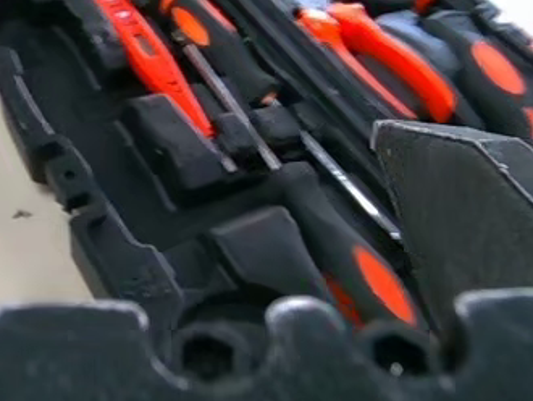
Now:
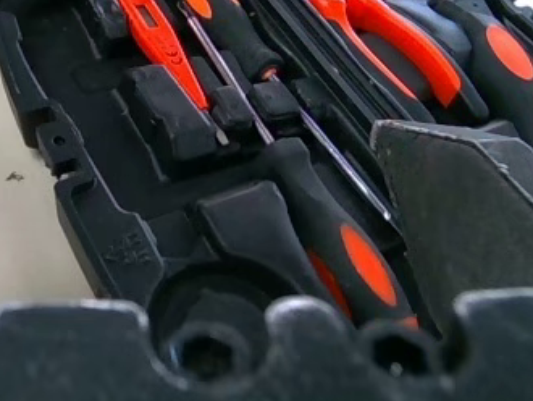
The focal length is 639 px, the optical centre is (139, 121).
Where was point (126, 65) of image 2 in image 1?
[127, 95]
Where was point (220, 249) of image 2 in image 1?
[237, 278]
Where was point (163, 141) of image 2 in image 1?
[170, 170]
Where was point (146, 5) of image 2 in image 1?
[143, 34]
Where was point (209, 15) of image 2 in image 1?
[205, 42]
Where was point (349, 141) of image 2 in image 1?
[353, 162]
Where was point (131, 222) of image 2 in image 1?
[147, 254]
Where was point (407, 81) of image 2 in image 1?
[403, 100]
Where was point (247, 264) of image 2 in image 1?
[266, 291]
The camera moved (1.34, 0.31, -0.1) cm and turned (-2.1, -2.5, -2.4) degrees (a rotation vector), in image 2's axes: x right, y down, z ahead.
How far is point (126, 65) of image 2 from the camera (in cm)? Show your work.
Match in image 1: (127, 95)
Lens distortion: small
With the camera's turn undone = (127, 95) rotated by (2.1, 2.5, 2.4) degrees = (156, 72)
Disparity in x = 156 - 126 = 30 px
Pixels from centre = 156 - 139 = 17 px
Depth = (focal length * move right - pixels from centre * move ahead) / disparity = (639 * 1.34 - 17 * (-0.1)) / 30 = (856.26 - (-1.7)) / 30 = 857.96 / 30 = 28.6 cm
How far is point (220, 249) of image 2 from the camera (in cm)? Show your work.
Match in image 1: (237, 278)
Lens distortion: small
With the camera's turn undone = (237, 278) rotated by (2.1, 2.5, 2.4) degrees = (259, 259)
Disparity in x = 259 - 220 = 39 px
Pixels from centre = 259 - 139 = 120 px
Depth = (focal length * move right - pixels from centre * move ahead) / disparity = (639 * 1.34 - 120 * (-0.1)) / 39 = (856.26 - (-12)) / 39 = 868.26 / 39 = 22.3 cm
